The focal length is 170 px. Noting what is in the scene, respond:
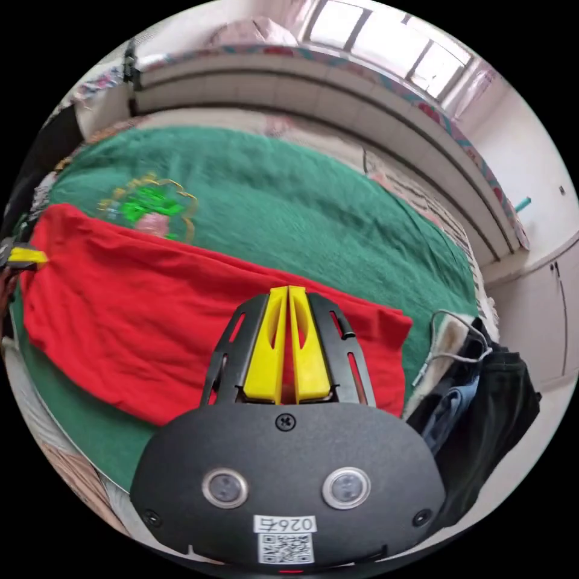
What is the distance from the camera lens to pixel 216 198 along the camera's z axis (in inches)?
10.37

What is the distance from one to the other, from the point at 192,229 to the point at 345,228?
271 millimetres

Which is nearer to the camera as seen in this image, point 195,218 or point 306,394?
point 306,394

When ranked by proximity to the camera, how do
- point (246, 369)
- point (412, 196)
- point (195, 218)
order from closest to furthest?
point (246, 369) → point (195, 218) → point (412, 196)

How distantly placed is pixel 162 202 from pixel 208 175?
10.9cm

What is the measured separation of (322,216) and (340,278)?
0.129 m

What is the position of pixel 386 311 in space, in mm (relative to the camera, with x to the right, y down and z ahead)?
(143, 25, 234)

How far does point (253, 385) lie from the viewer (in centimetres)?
6.3

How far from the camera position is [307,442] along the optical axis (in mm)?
39

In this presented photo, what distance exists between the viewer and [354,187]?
33.6cm

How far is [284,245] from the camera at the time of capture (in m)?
0.261

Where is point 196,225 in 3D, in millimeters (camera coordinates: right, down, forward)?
(-153, -112, 236)

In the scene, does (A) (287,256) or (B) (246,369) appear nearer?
(B) (246,369)

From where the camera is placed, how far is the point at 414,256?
335mm

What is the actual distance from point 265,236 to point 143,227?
0.224 metres

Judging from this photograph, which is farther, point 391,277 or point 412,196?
point 412,196

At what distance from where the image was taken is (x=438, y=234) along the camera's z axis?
382 millimetres

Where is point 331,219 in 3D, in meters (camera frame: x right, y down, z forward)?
(0.076, -0.143, 0.303)

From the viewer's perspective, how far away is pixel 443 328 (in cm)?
28.0

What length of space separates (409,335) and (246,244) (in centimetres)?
32.4

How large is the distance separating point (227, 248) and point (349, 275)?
0.654 feet

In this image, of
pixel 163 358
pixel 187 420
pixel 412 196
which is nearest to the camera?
pixel 187 420

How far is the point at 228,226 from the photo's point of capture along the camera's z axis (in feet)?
0.813
